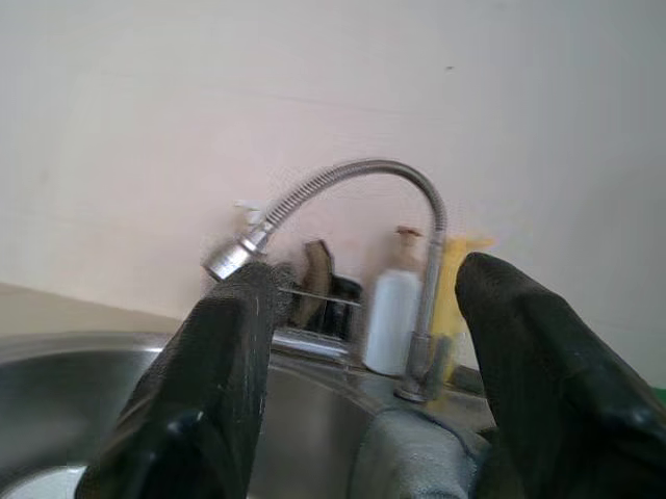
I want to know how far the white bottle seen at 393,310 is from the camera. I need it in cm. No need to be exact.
53 centimeters
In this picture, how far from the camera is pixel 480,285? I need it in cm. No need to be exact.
9 centimeters
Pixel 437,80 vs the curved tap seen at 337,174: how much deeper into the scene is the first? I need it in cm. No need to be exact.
18 centimeters
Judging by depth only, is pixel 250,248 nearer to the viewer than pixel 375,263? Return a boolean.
true
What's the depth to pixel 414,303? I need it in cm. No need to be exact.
53 centimeters
